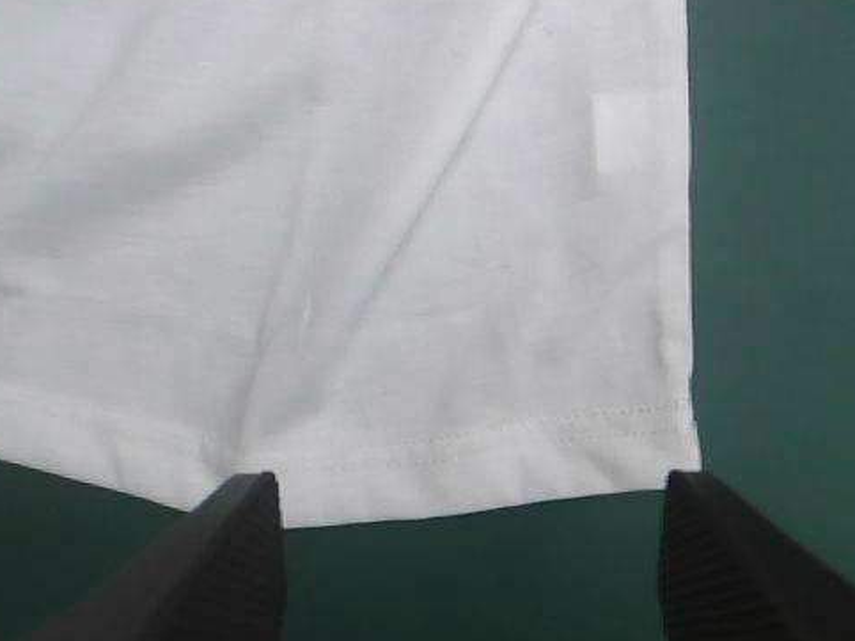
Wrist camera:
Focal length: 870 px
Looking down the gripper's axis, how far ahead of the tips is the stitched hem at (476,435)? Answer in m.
0.106
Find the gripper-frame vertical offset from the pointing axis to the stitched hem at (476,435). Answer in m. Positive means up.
-0.044
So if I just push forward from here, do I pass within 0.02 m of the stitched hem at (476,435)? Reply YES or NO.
NO
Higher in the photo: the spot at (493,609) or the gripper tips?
the gripper tips
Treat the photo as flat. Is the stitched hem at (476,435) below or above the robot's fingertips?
above
